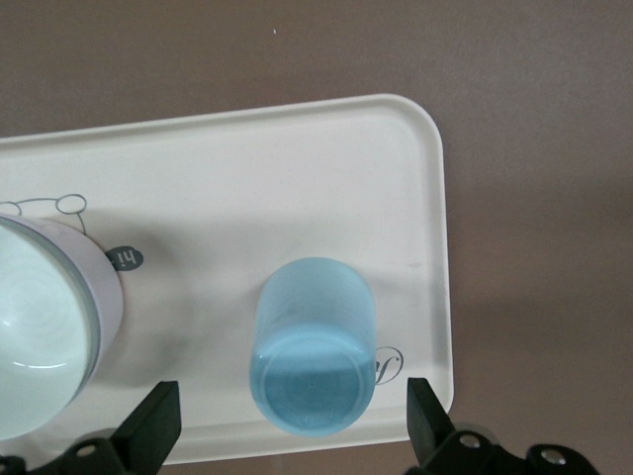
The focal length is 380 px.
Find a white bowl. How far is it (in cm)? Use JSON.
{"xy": [60, 286], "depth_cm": 18.3}
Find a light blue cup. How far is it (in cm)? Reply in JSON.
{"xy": [313, 363], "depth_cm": 16.1}
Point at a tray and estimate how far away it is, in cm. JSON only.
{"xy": [199, 205], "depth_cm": 23.3}
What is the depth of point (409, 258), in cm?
23.9
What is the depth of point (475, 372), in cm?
25.7
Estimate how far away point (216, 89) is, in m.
0.22
